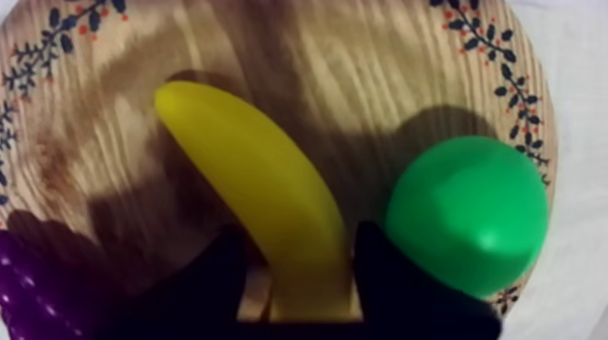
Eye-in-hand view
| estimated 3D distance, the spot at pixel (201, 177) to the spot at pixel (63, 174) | 58 mm. |
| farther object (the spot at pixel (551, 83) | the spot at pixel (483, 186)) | The spot at pixel (551, 83). |
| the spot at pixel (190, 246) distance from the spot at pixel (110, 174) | 44 mm. |
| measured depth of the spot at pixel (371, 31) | 122 mm. |
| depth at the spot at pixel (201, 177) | 129 mm. |
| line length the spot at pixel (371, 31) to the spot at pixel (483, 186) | 69 mm. |
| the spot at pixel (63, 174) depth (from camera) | 113 mm. |
